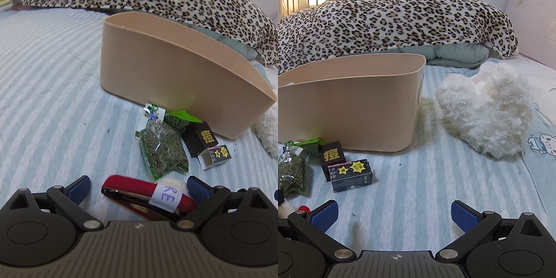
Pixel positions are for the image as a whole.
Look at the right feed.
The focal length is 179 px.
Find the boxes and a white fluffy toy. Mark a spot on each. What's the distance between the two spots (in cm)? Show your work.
Boxes: pixel (350, 176), depth ≈ 20.3 cm
White fluffy toy: pixel (486, 110), depth ≈ 22.5 cm
Offset in the image plane ≈ 20.2 cm
Depth offset = 22.5 - 20.3 = 2.2 cm
Distance = √(offset in the image plane² + depth offset²) = √(20.2² + 2.2²) = 20.3 cm
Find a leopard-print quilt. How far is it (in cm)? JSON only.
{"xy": [374, 26], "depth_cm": 54.2}
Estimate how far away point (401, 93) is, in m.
0.19
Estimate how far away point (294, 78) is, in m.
0.33
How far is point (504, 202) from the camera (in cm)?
19.2
